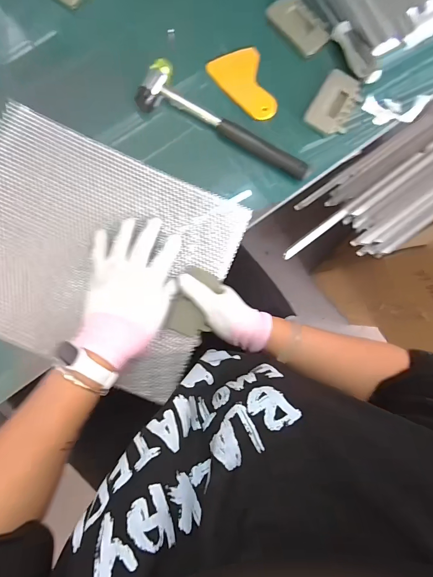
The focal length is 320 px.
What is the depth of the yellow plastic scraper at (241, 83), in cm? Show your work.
Edge pixels: (237, 49), (263, 120)
Real size ≈ 10.2 cm
Size in the image = sqrt((263 - 237)^2 + (120 - 49)^2) = 76 px
Distance = focal length * real size / size in the image = 320 * 10.2 / 76 = 42.9 cm
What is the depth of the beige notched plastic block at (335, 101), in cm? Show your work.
Edge pixels: (351, 76), (319, 132)
Real size ≈ 8.7 cm
Size in the image = sqrt((351 - 319)^2 + (132 - 76)^2) = 64 px
Distance = focal length * real size / size in the image = 320 * 8.7 / 64 = 43.5 cm
